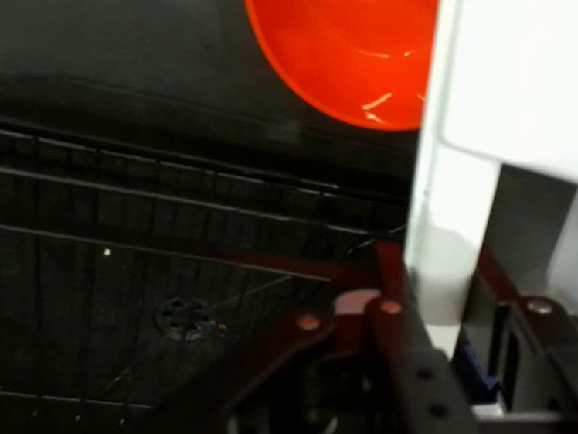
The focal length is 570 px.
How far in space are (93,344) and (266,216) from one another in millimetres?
151

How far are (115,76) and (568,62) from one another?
23.9 cm

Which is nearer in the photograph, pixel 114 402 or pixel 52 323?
pixel 52 323

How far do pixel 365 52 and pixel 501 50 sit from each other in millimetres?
185

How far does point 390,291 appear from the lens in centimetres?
13.5

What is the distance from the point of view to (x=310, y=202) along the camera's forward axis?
32.6cm

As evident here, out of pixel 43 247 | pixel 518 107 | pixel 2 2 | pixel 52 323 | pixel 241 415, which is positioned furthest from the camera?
pixel 52 323

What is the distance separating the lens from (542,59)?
0.110 meters

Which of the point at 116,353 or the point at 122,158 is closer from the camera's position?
the point at 122,158

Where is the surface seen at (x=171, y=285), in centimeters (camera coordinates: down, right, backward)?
(4.2, -7.1, -35.3)

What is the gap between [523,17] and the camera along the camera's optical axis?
10.7cm

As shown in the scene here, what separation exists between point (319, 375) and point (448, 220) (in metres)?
0.051

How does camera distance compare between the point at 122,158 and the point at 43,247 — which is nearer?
the point at 122,158

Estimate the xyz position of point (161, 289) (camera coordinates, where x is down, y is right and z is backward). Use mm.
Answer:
(45, -77, -355)

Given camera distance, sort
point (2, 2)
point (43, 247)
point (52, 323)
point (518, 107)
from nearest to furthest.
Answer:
point (518, 107), point (2, 2), point (43, 247), point (52, 323)

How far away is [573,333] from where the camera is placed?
0.367 feet

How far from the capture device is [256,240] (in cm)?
34.5

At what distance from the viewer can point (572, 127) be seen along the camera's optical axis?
0.385ft

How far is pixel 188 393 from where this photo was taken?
0.097 metres

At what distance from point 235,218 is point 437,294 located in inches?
7.72

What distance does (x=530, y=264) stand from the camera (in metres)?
0.384

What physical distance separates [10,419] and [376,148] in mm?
321

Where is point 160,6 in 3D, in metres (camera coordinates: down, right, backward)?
(-0.100, -0.061, -0.277)
